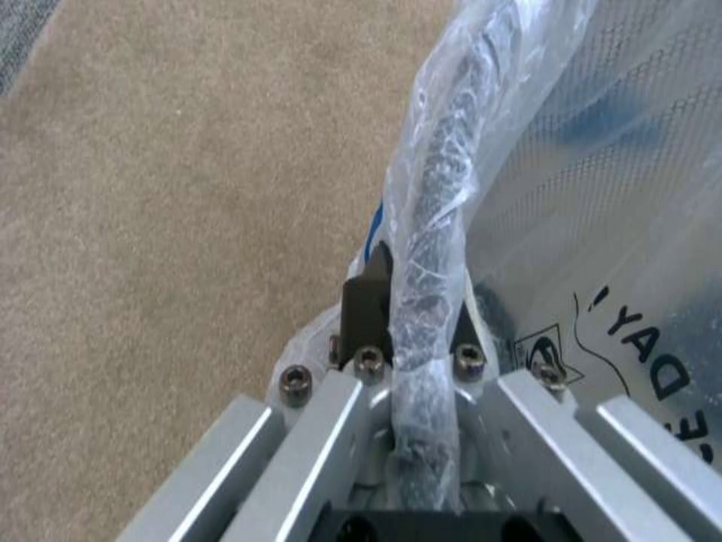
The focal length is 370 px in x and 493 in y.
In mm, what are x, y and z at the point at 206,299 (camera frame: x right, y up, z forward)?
(-142, -18, 334)

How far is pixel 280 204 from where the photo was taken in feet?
1.232

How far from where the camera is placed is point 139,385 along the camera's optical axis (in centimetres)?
30.2

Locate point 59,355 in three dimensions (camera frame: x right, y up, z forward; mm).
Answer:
(-248, -51, 295)

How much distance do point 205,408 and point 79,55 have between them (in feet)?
1.011

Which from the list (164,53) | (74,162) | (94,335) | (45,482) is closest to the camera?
(45,482)

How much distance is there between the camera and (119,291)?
31.9cm

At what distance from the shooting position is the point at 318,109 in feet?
1.371

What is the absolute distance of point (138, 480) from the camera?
0.931ft

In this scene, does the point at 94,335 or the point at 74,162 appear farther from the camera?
the point at 74,162

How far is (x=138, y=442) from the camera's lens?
11.45 inches

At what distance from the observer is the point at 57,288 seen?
1.012ft

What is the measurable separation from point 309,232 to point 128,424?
201 millimetres

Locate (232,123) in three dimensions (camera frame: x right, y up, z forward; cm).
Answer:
(-13.8, 12.1, 39.0)

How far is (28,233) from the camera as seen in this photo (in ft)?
1.034

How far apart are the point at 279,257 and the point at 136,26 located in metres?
0.258

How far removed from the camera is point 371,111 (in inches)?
17.10

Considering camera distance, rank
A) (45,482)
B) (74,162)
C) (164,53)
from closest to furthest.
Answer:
(45,482) < (74,162) < (164,53)

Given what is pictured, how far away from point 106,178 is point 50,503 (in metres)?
0.211

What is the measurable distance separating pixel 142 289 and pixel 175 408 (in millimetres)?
87

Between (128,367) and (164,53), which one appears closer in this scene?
(128,367)

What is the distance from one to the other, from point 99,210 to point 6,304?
0.292 ft

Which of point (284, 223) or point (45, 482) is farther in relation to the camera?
point (284, 223)
